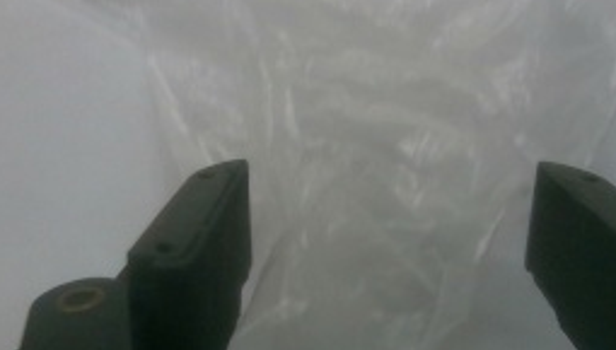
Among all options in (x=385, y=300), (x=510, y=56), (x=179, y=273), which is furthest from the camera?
(x=510, y=56)

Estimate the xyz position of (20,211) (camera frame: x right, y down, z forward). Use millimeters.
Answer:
(-80, 10, 153)

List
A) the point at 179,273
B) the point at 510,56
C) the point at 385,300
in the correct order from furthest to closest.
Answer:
the point at 510,56, the point at 385,300, the point at 179,273

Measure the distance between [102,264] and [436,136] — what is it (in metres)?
0.097

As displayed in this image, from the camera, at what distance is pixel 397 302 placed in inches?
4.89

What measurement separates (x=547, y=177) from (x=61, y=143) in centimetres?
13.2

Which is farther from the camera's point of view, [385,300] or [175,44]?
[175,44]

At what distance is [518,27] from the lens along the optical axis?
0.492ft

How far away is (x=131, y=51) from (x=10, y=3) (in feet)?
0.147

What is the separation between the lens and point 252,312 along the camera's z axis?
127mm

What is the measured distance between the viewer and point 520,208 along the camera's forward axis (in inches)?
5.25

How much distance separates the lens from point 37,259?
14.9cm

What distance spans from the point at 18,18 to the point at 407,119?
0.126 meters

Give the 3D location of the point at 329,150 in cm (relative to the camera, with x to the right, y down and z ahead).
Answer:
(0.6, -0.7, 14.1)

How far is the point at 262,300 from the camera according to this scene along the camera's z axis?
128 millimetres

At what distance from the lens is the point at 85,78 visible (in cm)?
16.2

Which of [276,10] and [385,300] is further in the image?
[276,10]

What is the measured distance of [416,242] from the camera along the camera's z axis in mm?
129

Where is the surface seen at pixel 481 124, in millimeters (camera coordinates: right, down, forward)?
(48, -14, 140)

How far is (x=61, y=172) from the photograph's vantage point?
0.508 feet

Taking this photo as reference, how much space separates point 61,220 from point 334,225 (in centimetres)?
7.7

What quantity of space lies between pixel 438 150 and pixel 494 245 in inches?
1.11
